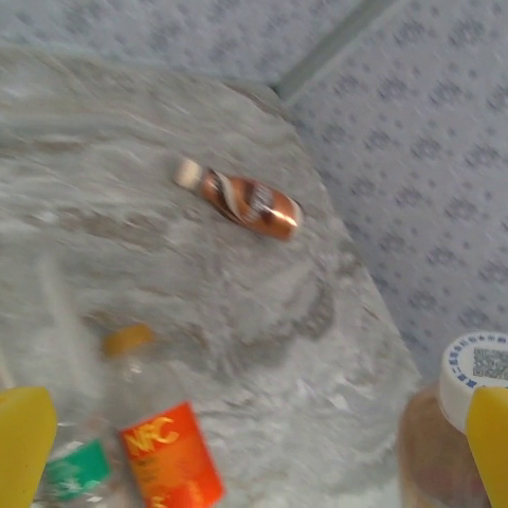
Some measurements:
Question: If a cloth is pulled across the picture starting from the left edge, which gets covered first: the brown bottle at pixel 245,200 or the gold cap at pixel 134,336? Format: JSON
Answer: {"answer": "the gold cap"}

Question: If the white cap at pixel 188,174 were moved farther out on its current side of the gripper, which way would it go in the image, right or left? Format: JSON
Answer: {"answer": "left"}

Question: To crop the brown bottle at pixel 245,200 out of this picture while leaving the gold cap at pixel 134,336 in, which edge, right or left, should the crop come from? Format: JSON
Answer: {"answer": "right"}

